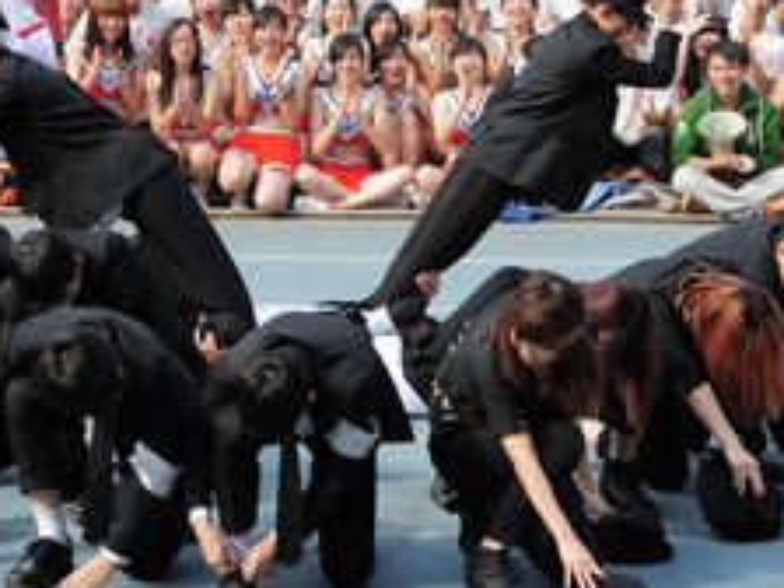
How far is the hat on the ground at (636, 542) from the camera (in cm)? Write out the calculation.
Edge pixels: (590, 540), (669, 541)
True span ≈ 21.6 cm
Span in the image = √((669 − 590)² + (541 − 540)²) = 79 px
Focal length ≈ 2200 px
Distance = focal length × true span / span in the image = 2200 × 21.6 / 79 = 601.5 cm
